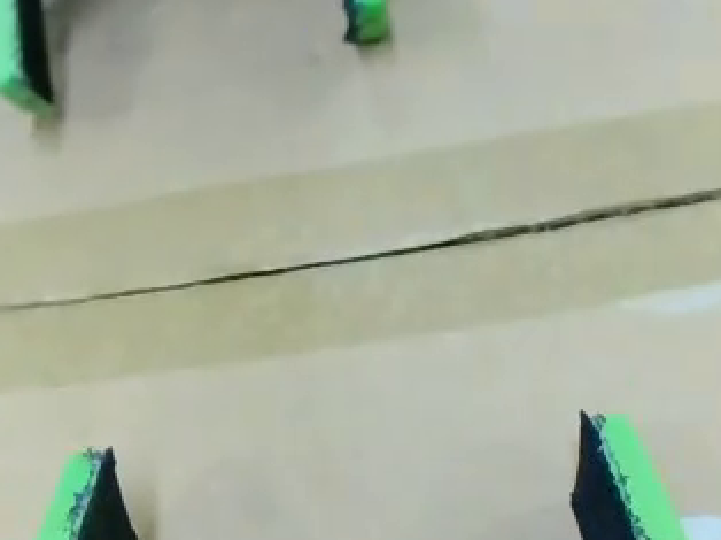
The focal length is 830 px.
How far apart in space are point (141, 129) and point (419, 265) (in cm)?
8.4

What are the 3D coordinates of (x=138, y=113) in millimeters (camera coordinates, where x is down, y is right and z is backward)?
(-41, -58, -214)

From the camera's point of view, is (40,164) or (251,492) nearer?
(251,492)

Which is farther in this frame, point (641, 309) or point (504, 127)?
point (504, 127)

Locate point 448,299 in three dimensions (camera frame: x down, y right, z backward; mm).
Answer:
(6, 18, -174)

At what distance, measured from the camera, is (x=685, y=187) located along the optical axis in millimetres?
179

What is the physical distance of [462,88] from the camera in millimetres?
202

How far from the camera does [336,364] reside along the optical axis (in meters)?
0.170

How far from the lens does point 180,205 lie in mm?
196

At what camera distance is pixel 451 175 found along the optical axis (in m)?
0.190

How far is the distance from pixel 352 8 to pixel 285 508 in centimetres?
11.7

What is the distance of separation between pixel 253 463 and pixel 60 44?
0.476ft

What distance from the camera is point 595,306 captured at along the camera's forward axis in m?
0.168

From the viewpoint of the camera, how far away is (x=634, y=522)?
11.3cm

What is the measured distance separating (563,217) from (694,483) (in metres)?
0.065

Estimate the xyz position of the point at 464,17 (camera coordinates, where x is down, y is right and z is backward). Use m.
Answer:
(-0.067, 0.028, -0.214)

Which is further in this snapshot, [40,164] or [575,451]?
[40,164]

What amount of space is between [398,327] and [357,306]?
10 mm

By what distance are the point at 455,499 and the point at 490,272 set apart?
49mm

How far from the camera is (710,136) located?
185 mm

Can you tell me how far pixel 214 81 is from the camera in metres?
0.215
